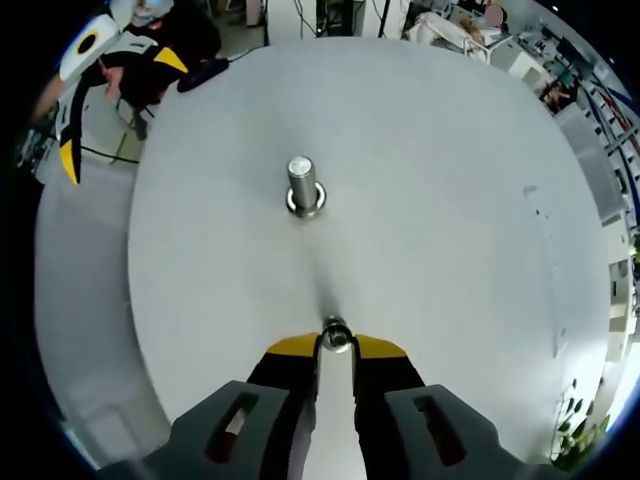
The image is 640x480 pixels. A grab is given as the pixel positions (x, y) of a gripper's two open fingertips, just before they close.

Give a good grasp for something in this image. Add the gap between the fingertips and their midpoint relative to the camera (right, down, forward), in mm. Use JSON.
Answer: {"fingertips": [[279, 188], [329, 185]], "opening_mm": 39, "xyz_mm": [-17, -45, 160]}

